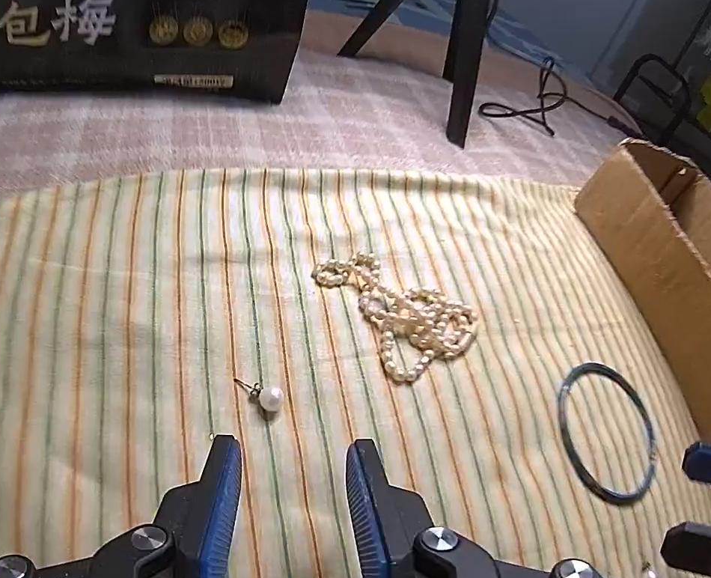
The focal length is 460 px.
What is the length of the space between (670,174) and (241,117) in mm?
342

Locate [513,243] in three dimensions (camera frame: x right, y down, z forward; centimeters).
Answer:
(8.8, -2.6, 24.5)

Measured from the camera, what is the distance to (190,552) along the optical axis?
0.218ft

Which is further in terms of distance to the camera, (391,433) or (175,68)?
(175,68)

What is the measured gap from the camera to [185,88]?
0.250 m

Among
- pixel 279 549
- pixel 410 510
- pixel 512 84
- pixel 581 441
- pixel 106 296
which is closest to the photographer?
pixel 410 510

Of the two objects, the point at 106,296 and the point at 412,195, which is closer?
the point at 106,296

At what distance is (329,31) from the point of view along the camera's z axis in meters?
0.377

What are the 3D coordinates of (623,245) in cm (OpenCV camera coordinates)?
(17.3, -3.1, 26.0)

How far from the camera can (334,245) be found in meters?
0.202

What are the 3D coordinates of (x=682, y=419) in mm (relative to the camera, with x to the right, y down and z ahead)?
(195, 68, 213)

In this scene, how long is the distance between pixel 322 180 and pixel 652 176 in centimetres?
27.4

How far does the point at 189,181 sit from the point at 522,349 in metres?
0.169

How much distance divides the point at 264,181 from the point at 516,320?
0.135 m

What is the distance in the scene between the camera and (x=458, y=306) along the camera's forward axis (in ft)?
0.657

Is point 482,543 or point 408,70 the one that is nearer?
point 482,543

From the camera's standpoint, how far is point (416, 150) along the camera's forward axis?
0.274 metres

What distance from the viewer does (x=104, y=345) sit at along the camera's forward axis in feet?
0.461

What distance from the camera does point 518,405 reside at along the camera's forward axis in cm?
18.1

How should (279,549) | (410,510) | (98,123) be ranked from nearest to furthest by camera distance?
(410,510) < (279,549) < (98,123)

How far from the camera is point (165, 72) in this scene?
23.0cm

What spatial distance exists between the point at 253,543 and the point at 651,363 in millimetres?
237

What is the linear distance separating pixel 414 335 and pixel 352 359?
3.0 centimetres
